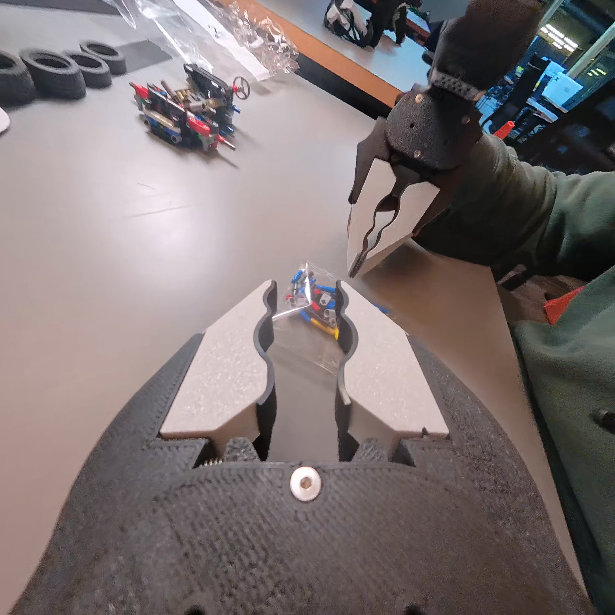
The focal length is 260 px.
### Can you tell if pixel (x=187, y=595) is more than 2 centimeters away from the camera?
Yes

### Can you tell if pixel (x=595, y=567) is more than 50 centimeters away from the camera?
No

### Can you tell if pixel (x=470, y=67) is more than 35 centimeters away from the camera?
No

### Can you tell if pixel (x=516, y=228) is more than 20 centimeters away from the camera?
Yes

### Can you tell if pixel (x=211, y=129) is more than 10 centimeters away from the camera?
Yes

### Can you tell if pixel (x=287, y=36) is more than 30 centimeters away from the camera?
Yes

